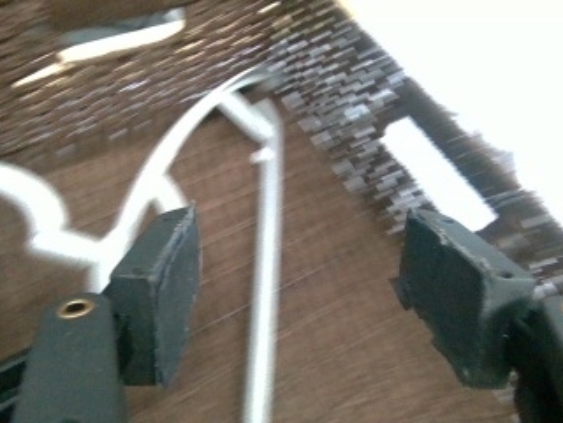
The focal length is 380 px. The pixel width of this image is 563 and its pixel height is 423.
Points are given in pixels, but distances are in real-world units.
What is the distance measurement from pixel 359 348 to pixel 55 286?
20.3 centimetres

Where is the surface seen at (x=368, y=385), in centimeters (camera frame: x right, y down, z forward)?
(5.5, 11.0, 24.3)

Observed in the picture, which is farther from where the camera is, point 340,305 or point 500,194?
point 340,305

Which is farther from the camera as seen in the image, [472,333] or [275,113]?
[275,113]

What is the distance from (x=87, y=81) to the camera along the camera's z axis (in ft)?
0.88

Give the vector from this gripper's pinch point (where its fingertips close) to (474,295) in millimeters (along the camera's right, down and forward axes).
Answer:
(31, 8, -40)

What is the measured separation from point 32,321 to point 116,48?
189 millimetres

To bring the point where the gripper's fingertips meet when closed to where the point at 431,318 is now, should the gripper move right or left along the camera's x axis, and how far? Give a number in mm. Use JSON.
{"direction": "right", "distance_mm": 29}

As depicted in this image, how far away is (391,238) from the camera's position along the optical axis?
11.48 inches

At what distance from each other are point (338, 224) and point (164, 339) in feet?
0.76

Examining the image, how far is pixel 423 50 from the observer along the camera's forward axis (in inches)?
17.23

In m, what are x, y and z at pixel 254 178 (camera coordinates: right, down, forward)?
(-0.022, -0.026, 0.305)

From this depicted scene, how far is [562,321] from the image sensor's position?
63 mm

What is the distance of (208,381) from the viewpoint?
0.23m

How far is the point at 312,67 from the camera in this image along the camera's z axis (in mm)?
290

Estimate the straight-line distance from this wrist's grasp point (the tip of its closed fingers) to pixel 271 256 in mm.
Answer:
159

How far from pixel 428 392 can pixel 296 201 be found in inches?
6.20

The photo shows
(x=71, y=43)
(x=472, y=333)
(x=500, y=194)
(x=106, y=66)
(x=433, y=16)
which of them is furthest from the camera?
(x=433, y=16)

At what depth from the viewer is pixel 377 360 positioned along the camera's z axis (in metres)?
0.25

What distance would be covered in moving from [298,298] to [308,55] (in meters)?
0.18

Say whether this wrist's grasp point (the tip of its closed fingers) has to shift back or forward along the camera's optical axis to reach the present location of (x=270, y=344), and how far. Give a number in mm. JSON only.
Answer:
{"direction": "forward", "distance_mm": 132}

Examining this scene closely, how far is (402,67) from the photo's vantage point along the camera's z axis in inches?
8.56

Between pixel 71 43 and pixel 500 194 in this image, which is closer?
pixel 500 194

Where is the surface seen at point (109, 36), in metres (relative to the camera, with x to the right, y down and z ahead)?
(-0.117, -0.119, 0.253)

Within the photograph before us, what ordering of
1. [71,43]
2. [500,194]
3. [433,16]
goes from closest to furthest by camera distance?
1. [500,194]
2. [71,43]
3. [433,16]

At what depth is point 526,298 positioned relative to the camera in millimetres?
71

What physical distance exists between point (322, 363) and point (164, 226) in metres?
0.19
